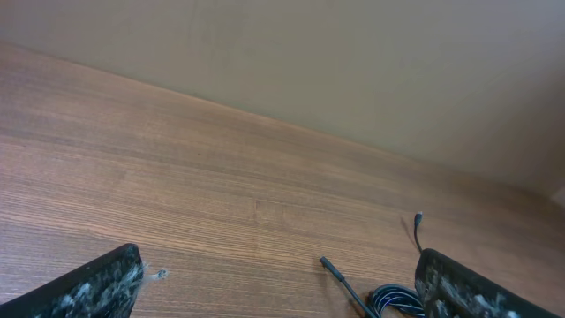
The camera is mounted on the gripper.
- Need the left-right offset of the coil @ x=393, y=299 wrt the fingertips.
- Close to 120 millimetres right.
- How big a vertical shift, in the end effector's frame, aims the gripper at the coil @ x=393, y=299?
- 200 millimetres down in the wrist view.
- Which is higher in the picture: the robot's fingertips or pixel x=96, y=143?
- In the picture, pixel x=96, y=143 appears higher than the robot's fingertips.
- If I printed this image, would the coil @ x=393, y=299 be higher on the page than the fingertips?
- No.
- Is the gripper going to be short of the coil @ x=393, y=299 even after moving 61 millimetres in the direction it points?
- Yes.
